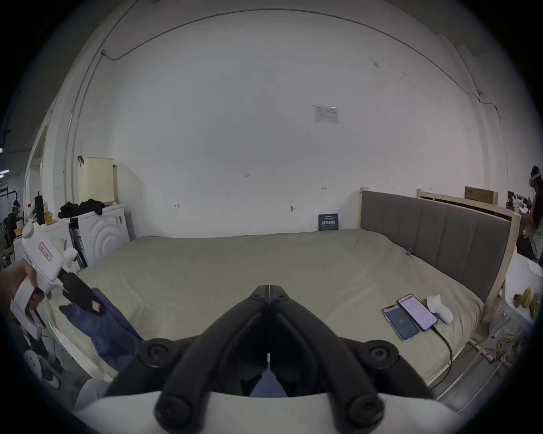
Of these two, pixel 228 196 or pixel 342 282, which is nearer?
pixel 342 282

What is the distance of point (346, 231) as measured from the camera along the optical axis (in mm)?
1138

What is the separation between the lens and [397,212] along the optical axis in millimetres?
741

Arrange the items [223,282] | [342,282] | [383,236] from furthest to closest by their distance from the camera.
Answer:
[383,236], [223,282], [342,282]

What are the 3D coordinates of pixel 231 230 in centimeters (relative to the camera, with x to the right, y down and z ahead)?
(-32.3, 10.5, 128.6)

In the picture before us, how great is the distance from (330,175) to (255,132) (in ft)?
2.27

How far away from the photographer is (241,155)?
1.18m

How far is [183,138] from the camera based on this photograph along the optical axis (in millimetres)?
1134

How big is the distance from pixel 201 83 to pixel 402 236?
1913 mm

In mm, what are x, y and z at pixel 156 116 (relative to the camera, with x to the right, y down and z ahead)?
(-1087, -955, 1072)

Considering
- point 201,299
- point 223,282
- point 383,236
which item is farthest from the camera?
point 383,236

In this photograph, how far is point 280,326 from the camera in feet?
0.24

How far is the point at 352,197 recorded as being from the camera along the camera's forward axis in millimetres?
1256

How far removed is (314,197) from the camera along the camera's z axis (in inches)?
49.31

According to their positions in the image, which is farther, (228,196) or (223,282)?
(228,196)

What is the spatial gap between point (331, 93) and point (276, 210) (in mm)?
1156

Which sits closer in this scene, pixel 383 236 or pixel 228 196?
pixel 383 236

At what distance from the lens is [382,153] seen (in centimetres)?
117.8

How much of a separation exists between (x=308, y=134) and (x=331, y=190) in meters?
0.50

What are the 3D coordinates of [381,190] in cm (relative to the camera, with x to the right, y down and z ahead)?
(101.6, -24.7, 124.6)

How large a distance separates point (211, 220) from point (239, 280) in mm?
779

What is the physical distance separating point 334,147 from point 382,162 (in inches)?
19.92

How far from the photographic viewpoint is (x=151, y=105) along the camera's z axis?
1037 millimetres
